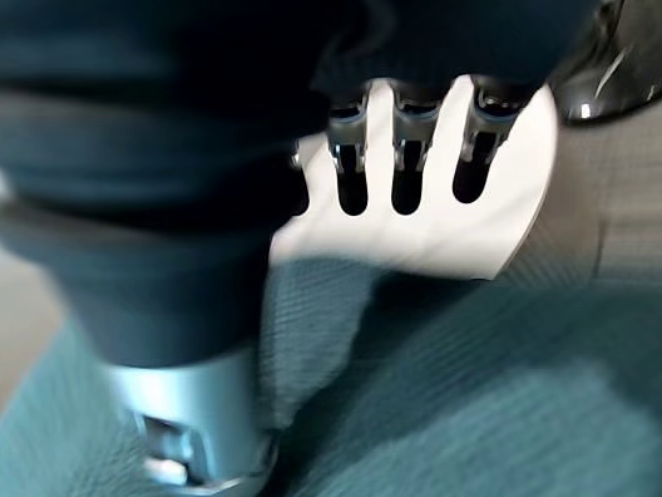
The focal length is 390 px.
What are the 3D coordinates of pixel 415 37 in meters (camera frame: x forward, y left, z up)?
(0.067, -0.014, 0.033)

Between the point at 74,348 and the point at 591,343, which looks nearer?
the point at 591,343

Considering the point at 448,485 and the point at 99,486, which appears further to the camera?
the point at 99,486

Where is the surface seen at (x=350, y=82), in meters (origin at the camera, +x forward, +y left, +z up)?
(0.075, -0.004, 0.030)

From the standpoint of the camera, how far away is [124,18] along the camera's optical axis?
0.135ft

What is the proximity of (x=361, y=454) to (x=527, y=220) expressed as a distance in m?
0.40

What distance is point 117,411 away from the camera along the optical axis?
0.546 feet

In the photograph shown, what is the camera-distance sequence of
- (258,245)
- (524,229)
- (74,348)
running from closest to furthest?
1. (258,245)
2. (74,348)
3. (524,229)

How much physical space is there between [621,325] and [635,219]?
650mm

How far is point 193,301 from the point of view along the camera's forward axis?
0.06 metres

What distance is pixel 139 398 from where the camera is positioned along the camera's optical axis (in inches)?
2.99

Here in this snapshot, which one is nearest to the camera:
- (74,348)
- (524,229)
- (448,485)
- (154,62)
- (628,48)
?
(154,62)

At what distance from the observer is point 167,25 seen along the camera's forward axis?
0.04m

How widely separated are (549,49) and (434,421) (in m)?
0.10

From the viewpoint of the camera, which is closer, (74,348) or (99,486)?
(99,486)

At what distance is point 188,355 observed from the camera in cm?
6.9

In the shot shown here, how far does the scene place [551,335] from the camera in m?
0.12

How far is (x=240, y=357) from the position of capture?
0.08 m

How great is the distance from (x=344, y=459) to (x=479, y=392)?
4.7cm

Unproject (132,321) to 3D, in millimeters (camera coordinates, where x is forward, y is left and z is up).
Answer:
(61, 31, -12)

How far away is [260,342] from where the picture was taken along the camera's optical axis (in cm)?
8.5

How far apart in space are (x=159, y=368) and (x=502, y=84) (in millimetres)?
109

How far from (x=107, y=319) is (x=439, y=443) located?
0.10 m
